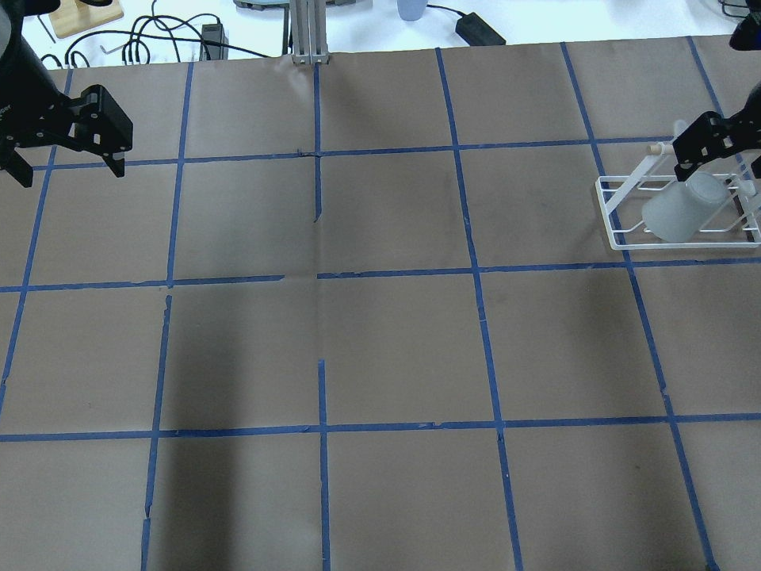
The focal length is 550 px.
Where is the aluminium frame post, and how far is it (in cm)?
(308, 17), 97.1 cm
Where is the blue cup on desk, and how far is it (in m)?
(411, 10), 1.185 m
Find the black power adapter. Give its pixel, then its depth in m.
(474, 31), 1.155 m
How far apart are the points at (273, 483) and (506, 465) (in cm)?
31.8
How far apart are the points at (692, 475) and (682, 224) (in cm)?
33.7
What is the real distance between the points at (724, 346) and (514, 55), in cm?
61.7
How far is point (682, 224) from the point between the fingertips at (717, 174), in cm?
9.6
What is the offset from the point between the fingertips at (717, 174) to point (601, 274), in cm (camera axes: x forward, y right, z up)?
18.4, -4.4, -11.9
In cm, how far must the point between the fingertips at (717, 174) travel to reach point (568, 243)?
23.3
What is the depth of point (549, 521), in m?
0.721
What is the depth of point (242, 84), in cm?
105.6
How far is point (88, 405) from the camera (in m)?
0.817
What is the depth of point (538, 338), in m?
0.826
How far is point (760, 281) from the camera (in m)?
0.840
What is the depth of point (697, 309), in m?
0.829
